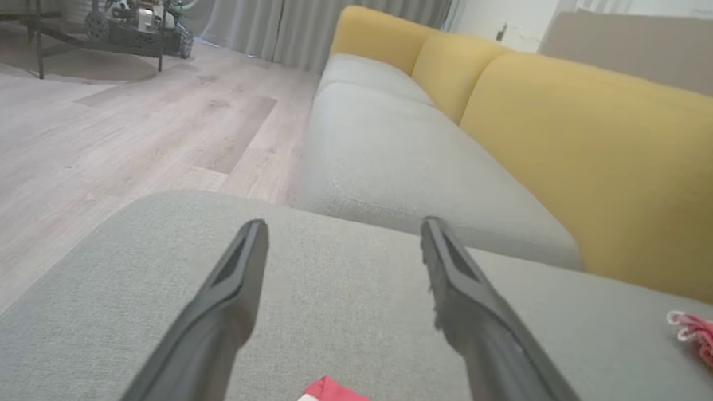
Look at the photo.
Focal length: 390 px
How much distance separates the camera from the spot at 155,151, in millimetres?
The camera is 1326 millimetres from the spot at 155,151.
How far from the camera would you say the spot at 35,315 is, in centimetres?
Around 30.2 centimetres.
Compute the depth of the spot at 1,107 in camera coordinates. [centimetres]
Its depth is about 128.6 centimetres.
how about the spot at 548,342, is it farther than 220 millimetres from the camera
Yes.
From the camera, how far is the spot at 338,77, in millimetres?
It's 1724 millimetres away.
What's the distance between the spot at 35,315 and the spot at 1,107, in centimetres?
Around 148.4 centimetres.
